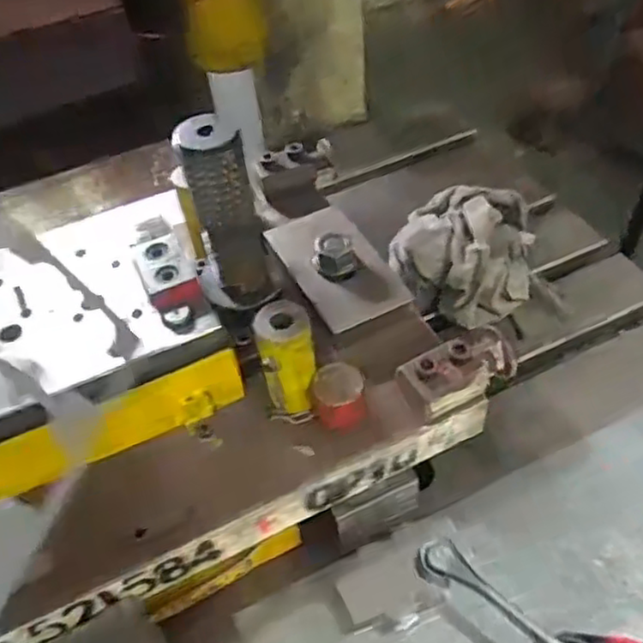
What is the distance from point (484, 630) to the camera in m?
0.548

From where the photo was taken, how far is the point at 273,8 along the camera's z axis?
88.3 cm

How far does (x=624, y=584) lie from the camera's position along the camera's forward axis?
22.21 inches

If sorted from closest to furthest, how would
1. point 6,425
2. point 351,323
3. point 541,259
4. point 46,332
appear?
point 6,425
point 46,332
point 351,323
point 541,259

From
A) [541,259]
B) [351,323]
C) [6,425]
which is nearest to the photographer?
[6,425]

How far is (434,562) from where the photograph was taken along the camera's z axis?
0.526m

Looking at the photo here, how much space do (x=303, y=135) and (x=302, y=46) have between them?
0.132 m

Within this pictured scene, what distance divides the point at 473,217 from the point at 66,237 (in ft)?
1.444

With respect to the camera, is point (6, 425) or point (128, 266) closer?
point (6, 425)

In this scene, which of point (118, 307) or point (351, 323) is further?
point (351, 323)

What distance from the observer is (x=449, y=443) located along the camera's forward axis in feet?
1.849

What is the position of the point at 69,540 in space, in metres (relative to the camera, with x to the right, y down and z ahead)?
(-0.186, 0.162, 0.498)

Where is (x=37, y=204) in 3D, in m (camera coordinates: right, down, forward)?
(-0.545, -0.224, 1.297)

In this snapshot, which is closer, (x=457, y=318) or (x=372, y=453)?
(x=372, y=453)

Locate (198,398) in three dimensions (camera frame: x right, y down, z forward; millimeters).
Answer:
(-98, 61, 537)

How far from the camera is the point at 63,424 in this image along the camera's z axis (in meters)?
0.395

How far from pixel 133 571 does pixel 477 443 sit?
33.3cm

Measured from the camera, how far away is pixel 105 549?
1.636 feet

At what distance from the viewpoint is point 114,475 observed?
0.521 m

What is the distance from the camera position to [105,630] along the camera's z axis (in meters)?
0.497

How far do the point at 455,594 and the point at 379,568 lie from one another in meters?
0.073

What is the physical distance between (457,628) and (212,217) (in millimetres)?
385

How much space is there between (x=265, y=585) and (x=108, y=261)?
31.3 centimetres
